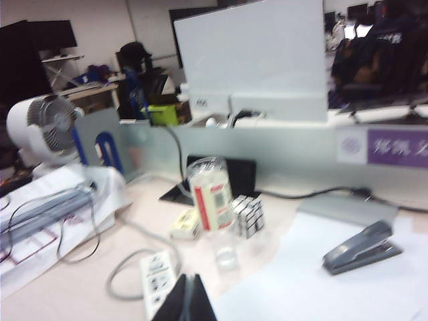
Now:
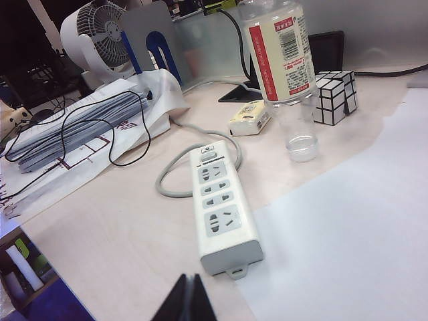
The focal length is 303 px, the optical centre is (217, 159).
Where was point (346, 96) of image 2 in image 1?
[256, 218]
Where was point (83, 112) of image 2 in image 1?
[33, 207]
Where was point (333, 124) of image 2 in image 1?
[247, 238]
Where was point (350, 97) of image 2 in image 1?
[259, 218]
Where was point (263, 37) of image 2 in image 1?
[202, 194]
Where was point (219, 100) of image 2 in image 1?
[159, 198]
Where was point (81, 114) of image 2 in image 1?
[31, 209]
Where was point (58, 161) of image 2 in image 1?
[4, 255]
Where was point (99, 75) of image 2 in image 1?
[42, 158]
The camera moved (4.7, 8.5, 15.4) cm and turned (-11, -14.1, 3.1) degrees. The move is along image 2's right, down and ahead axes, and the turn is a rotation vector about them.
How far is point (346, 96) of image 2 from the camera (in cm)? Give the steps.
Match in image 1: (256, 218)
Lens distortion: small
With the camera's turn undone = (256, 218) rotated by (11, 14.1, -3.1) degrees = (336, 156)
Disparity in y = 156 - 96 = 60 px
Pixels from centre = 156 - 159 = -3 px
Depth = (focal length * move down - pixels from centre * move ahead) / disparity = (303 * 8.5 - (-3) * 15.4) / 60 = (2575.5 - (-46.2)) / 60 = 2621.7 / 60 = 43.7 cm
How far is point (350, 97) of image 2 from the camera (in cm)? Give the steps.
Match in image 1: (259, 218)
Lens distortion: small
With the camera's turn undone = (259, 218) rotated by (11, 14.1, -3.1) degrees = (340, 156)
Disparity in y = 156 - 97 = 59 px
Pixels from centre = 156 - 159 = -3 px
Depth = (focal length * move down - pixels from centre * move ahead) / disparity = (303 * 8.5 - (-3) * 15.4) / 59 = (2575.5 - (-46.2)) / 59 = 2621.7 / 59 = 44.4 cm
